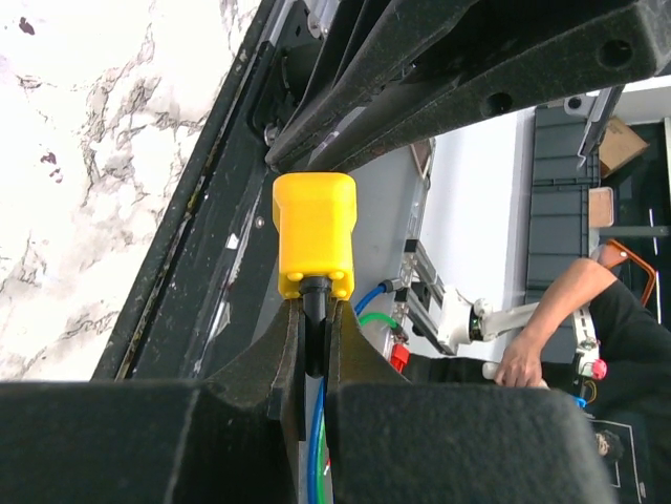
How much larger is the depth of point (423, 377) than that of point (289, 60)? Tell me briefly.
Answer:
Roughly 582 millimeters.
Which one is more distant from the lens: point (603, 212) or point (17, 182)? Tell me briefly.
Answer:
Point (603, 212) is deeper.
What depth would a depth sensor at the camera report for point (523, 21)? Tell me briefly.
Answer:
Close to 119 millimeters.
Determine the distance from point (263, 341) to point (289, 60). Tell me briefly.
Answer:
Around 436 millimeters.
